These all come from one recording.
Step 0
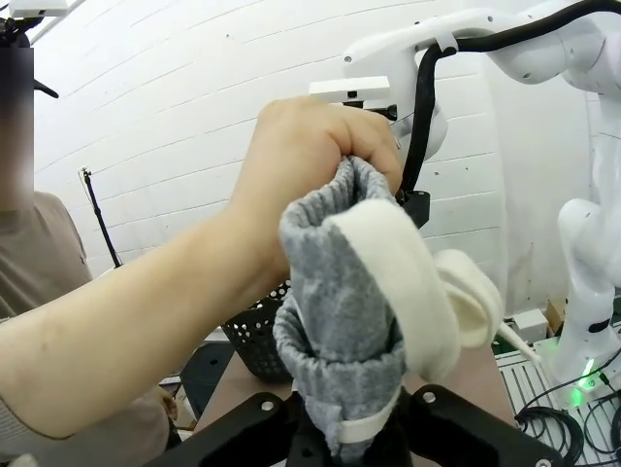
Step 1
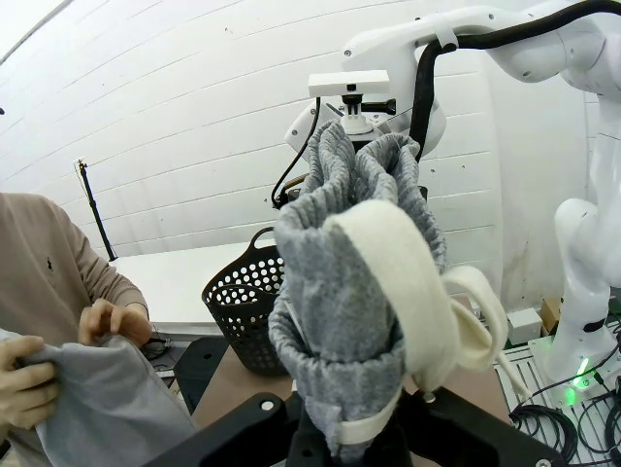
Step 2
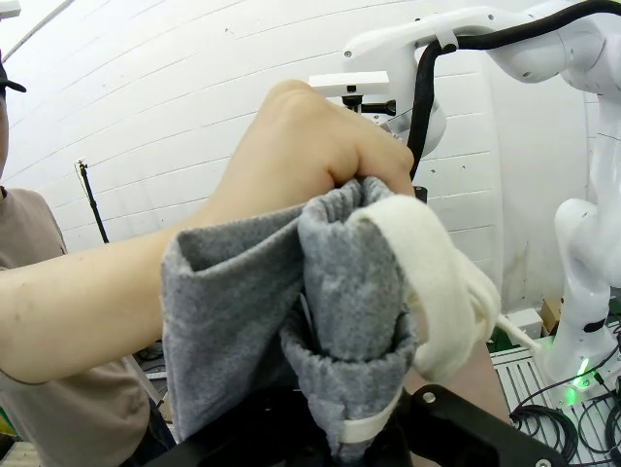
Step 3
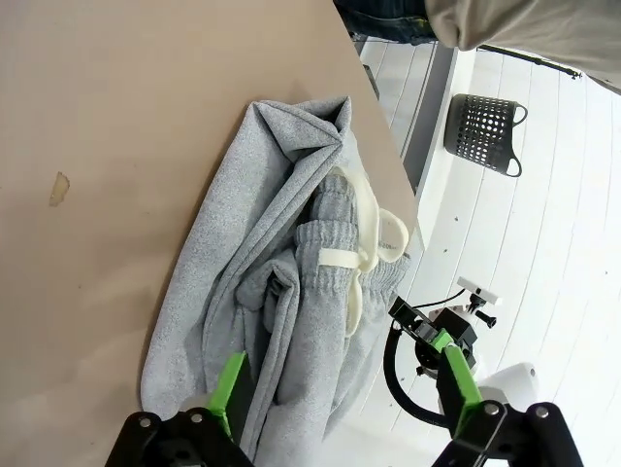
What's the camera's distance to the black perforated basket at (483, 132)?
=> 0.9 metres
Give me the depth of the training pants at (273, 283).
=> 0.2 metres
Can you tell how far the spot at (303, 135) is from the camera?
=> 0.2 metres
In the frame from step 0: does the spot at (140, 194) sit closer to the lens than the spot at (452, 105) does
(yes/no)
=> no
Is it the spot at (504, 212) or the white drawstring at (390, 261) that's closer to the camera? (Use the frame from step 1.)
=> the white drawstring at (390, 261)
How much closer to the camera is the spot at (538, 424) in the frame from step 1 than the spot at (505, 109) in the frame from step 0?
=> 0.9 metres
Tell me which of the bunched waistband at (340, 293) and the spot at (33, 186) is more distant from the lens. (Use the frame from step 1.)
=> the spot at (33, 186)
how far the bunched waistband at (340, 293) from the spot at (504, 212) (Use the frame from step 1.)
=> 1.8 metres
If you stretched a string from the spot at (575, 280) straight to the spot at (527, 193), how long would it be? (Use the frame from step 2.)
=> 1.2 metres
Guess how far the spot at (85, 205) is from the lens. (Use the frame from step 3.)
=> 0.1 metres
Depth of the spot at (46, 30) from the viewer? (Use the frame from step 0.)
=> 1.6 metres
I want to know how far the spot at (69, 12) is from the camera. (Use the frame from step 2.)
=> 1.5 metres
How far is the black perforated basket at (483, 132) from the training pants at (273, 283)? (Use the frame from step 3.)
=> 0.9 metres
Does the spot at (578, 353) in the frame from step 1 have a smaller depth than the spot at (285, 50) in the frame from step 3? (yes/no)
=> no
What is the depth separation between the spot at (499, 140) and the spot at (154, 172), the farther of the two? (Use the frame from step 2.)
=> 0.4 metres
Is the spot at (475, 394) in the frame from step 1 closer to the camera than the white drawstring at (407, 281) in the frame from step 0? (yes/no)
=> no
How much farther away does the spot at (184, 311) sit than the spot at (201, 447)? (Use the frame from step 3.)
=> 0.1 metres
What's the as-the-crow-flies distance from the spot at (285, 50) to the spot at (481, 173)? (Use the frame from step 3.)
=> 1.7 metres
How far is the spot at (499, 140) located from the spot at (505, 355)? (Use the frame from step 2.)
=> 1.1 metres
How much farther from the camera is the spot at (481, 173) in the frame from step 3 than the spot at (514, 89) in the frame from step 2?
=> 0.3 metres
